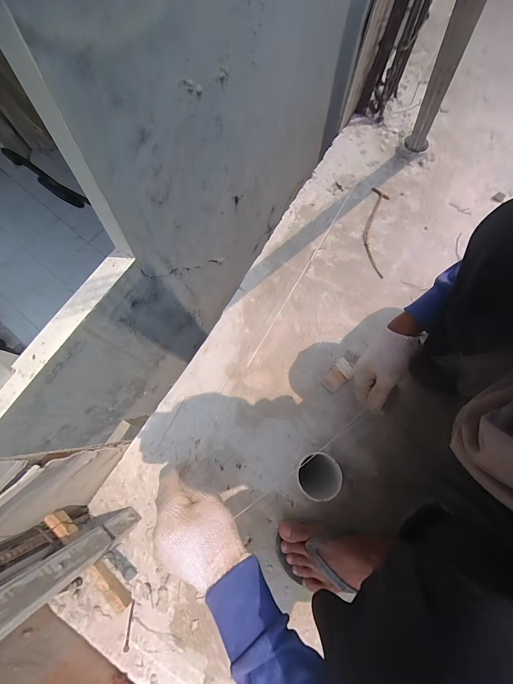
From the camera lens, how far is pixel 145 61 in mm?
797

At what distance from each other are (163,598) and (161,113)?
134.6cm

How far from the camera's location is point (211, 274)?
209.3 centimetres

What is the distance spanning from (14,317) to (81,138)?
5.954ft

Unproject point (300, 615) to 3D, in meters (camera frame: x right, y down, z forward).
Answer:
(0.078, 0.489, 0.508)

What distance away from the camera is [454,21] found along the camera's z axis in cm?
38.4

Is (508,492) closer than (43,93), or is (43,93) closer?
(508,492)

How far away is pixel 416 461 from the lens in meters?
0.552

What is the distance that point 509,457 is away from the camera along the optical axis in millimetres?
208

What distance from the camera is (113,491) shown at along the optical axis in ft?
1.887

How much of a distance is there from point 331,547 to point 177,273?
5.137 ft

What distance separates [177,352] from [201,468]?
174.7 centimetres

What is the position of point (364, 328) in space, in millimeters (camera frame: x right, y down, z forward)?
(250, -32, 659)

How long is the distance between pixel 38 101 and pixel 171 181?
54.7cm

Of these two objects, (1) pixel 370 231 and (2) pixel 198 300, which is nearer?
(1) pixel 370 231

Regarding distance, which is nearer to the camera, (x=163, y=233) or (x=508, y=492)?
(x=508, y=492)

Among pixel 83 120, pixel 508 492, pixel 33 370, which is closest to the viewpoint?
pixel 508 492

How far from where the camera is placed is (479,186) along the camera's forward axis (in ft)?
2.561

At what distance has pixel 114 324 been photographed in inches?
56.85

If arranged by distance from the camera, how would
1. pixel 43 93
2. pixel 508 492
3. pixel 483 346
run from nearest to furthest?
1. pixel 508 492
2. pixel 483 346
3. pixel 43 93

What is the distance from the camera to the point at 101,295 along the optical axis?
1267 mm

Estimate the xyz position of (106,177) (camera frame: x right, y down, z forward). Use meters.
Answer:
(-0.515, -0.567, 0.977)

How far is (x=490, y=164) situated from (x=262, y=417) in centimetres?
94.0
